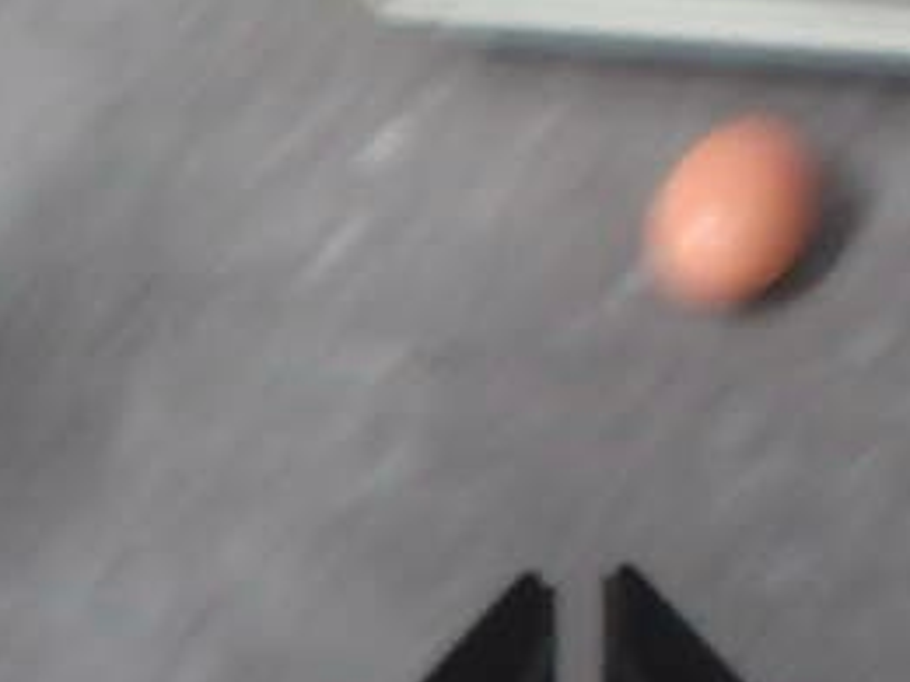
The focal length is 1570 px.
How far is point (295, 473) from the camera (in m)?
0.48
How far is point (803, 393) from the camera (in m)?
0.43
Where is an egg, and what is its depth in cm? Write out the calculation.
Position in the image: (733, 218)
Edge pixels: (675, 166), (794, 264)
Span in pixels = √((794 − 675)² + (264 − 166)²) = 154 px
Actual span ≈ 4.4 cm
Depth = focal length × actual span / span in pixels = 1570 × 4.4 / 154 = 44.9 cm
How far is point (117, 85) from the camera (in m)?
0.68
